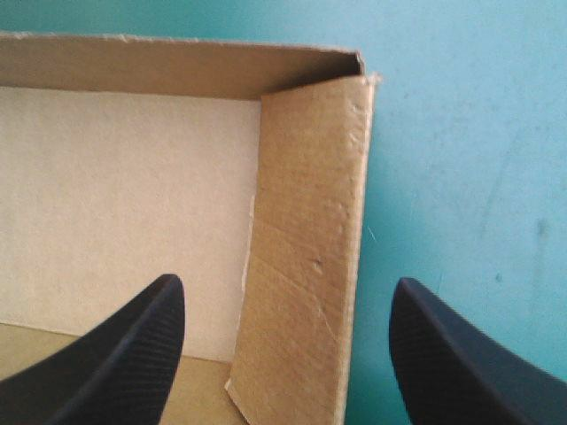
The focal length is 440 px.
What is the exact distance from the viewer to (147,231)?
0.989 ft

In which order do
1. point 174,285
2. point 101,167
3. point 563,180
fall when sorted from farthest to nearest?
point 101,167, point 563,180, point 174,285

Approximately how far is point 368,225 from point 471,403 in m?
0.20

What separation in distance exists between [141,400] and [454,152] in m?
0.23

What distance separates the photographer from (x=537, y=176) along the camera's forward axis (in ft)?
0.83

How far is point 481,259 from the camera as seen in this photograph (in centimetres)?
25.9

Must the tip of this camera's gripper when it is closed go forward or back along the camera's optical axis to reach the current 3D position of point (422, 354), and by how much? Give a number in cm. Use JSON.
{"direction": "back", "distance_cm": 2.5}

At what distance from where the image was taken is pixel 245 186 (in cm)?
28.7

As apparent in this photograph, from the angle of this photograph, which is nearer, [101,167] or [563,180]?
[563,180]

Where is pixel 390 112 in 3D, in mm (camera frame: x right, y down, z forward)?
(66, -49, 270)

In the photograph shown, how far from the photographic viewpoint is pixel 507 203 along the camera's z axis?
257 mm

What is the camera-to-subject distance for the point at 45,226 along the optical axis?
0.32m

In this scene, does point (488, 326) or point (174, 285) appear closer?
point (174, 285)

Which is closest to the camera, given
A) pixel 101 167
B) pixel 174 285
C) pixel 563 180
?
pixel 174 285

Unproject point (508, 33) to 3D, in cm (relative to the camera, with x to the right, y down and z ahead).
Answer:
(13.1, -9.2, 25.7)

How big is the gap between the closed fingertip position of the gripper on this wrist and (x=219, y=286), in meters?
0.18

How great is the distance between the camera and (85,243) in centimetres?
31.1

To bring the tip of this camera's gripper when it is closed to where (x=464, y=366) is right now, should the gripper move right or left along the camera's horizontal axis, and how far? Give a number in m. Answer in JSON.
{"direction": "right", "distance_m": 0.031}

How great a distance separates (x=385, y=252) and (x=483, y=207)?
6.2 centimetres

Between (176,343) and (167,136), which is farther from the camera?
(167,136)

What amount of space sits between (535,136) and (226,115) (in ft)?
0.61

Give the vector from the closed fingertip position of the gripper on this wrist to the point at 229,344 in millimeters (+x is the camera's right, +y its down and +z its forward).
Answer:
(-37, 69, 168)

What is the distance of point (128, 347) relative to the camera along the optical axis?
8.3 centimetres

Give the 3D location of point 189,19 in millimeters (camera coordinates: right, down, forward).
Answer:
(-62, -115, 294)

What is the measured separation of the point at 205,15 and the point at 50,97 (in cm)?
12.7

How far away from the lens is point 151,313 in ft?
0.31

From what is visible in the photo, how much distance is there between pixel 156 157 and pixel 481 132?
0.21 meters
